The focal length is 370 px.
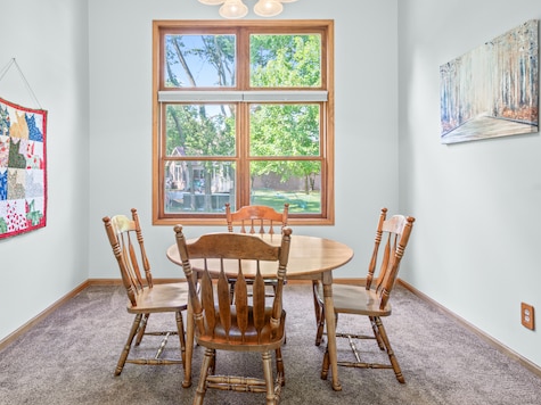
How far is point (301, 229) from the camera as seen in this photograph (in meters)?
3.75

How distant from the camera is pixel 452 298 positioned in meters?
2.94

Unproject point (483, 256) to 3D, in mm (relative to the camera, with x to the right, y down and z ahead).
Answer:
(1373, 349, 2576)

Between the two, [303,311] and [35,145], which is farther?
[303,311]

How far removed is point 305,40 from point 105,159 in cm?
234

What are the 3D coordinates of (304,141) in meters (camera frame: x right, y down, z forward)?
(0.34, -0.62, 3.84)

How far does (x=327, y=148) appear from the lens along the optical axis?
3802mm

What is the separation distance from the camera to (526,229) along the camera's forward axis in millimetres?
2208

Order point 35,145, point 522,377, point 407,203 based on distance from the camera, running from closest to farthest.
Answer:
1. point 522,377
2. point 35,145
3. point 407,203

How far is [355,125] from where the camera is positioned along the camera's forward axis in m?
3.76

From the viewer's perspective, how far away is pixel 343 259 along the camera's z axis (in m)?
1.92

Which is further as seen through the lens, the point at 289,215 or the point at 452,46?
the point at 289,215

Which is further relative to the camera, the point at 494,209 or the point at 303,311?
the point at 303,311

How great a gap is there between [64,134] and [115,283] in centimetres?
149

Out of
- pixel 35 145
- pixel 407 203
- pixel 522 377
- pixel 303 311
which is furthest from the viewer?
pixel 407 203

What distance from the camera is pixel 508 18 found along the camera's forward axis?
7.53 ft

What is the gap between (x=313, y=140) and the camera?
3.86 metres

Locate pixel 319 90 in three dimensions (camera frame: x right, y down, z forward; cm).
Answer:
(48, -112, 376)

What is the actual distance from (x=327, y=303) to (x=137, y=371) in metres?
1.10

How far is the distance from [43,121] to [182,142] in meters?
1.36

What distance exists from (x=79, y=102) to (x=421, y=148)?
308cm

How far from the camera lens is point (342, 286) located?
2357mm

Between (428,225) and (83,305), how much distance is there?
2.95 metres
